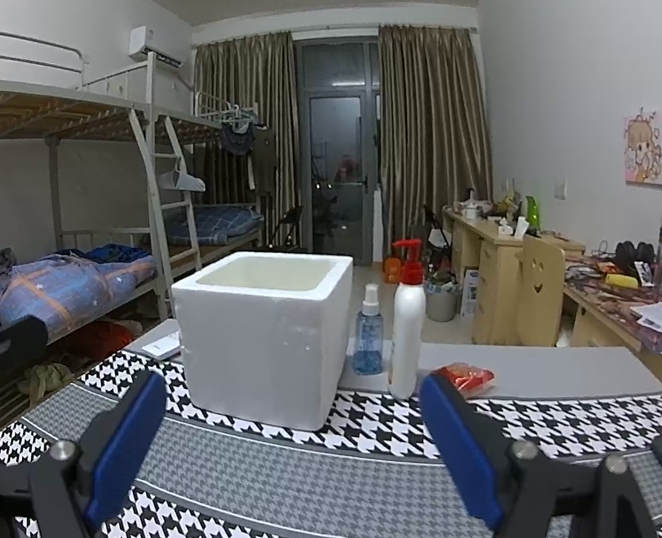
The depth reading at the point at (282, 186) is 3.9 meters.
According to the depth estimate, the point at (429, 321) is 2.6 meters from the camera.
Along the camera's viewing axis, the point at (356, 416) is 0.4 meters out.
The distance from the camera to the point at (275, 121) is 3.8 meters.
